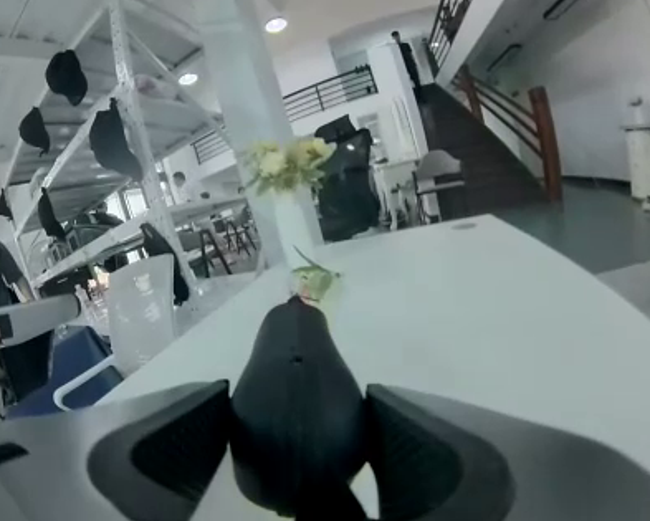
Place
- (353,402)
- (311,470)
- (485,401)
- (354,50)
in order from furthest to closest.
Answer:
(354,50), (485,401), (353,402), (311,470)

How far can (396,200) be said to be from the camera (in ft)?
11.248

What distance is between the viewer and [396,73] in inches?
94.62

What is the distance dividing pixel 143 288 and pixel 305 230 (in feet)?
1.850

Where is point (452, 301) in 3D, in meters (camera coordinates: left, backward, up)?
(-0.157, -0.292, -0.050)

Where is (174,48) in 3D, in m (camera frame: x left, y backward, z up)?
(0.716, -0.878, 1.061)

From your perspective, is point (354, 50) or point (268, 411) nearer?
point (268, 411)

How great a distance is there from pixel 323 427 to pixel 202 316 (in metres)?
0.784

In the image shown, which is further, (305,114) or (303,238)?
(305,114)

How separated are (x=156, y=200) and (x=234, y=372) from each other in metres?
0.616

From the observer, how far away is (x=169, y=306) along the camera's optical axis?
61.3cm

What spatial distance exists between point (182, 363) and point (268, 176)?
0.399 m

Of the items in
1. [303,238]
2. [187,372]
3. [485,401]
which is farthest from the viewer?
[303,238]

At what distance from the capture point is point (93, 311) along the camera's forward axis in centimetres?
112.5

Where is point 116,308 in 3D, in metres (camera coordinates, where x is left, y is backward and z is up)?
(0.756, -0.723, -0.178)

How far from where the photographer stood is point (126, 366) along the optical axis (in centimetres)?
70.2

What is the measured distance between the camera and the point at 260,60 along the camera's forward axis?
0.906 m

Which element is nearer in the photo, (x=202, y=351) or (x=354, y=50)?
(x=202, y=351)

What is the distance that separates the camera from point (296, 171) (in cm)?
50.6

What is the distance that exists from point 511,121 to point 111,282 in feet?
15.523

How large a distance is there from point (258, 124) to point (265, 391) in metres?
1.062

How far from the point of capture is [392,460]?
0.078m

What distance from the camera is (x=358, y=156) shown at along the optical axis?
5.147 feet
